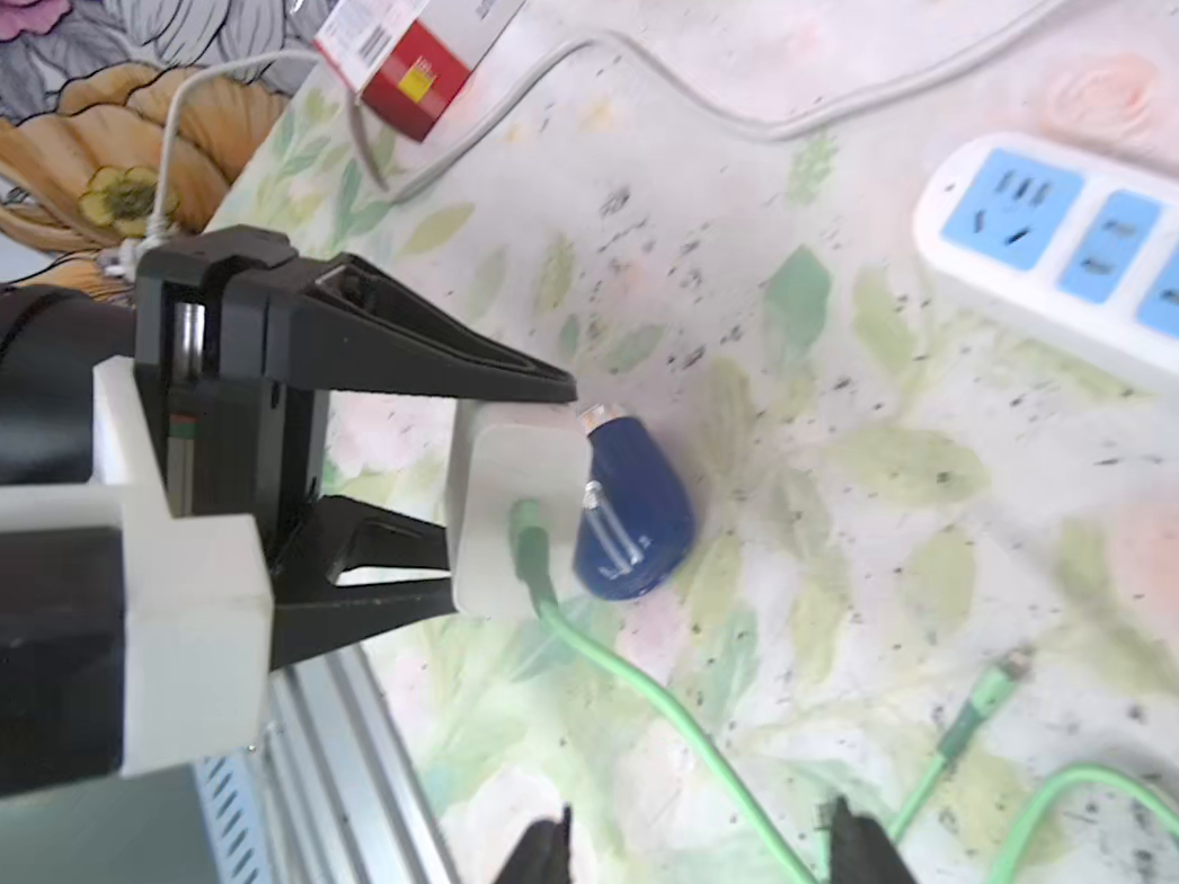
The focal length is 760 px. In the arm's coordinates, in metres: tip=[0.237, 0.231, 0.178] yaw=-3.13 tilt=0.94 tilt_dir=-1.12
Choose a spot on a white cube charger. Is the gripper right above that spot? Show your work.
White cube charger: pixel (498, 501)
Going straight down, the gripper lands at: (985, 774)
Offset right in the picture ≈ -0.096 m
Offset up in the picture ≈ 0.066 m
Picture right, in the arm's axes = (cos(yaw), sin(yaw)) = (cos(-3.13), sin(-3.13)) = (-1.000, -0.012)
Picture up, in the arm's axes = (-sin(yaw), cos(yaw)) = (0.012, -1.000)
Move = offset right × picture right + offset up × picture up = -0.096 × (-1.000, -0.012) + 0.066 × (0.012, -1.000) = (0.097, -0.065) m
New position = tip + move = (0.237, 0.231) + (0.097, -0.065) = (0.334, 0.166) m
Length of the move = √(0.097² + (-0.065)²) = 0.117 m
Lined up (within 0.02 m)? 0.117 ≥ 0.02, so no
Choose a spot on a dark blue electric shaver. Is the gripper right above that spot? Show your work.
Dark blue electric shaver: pixel (632, 519)
Going straight down, the gripper lands at: (985, 774)
Offset right in the picture ≈ -0.113 m
Offset up in the picture ≈ 0.080 m
Picture right, in the arm's axes = (cos(yaw), sin(yaw)) = (cos(-3.13), sin(-3.13)) = (-1.000, -0.012)
Picture up, in the arm's axes = (-sin(yaw), cos(yaw)) = (0.012, -1.000)
Move = offset right × picture right + offset up × picture up = -0.113 × (-1.000, -0.012) + 0.080 × (0.012, -1.000) = (0.114, -0.079) m
New position = tip + move = (0.237, 0.231) + (0.114, -0.079) = (0.351, 0.152) m
Length of the move = √(0.114² + (-0.079)²) = 0.139 m
Lined up (within 0.02 m)? 0.139 ≥ 0.02, so no
